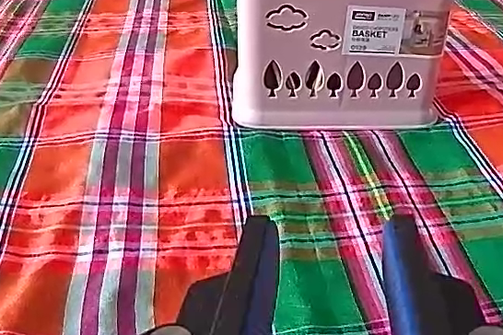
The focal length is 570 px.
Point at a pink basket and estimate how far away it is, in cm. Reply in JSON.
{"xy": [333, 53], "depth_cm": 37.4}
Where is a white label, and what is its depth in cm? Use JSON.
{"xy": [375, 28], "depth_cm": 36.9}
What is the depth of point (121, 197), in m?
0.300
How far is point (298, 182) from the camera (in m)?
0.334
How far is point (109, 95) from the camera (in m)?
0.396
